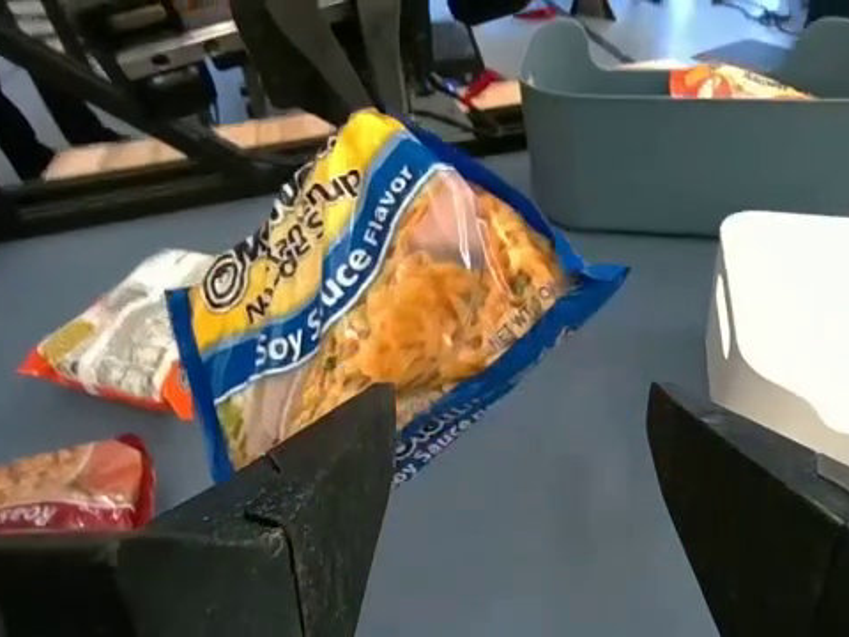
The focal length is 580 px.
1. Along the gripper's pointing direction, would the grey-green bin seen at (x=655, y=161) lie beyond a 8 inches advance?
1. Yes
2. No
1.
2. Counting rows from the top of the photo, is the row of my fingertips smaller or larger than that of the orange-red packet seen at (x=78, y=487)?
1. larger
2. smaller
2.
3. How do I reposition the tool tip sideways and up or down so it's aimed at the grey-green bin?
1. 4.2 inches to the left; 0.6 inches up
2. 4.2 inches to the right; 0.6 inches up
2.
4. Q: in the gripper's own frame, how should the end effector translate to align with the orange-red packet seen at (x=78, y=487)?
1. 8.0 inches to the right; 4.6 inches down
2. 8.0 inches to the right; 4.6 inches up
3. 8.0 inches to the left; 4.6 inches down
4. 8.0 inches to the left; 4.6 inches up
3.
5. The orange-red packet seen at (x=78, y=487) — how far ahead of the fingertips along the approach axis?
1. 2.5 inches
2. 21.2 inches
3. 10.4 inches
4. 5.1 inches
4.
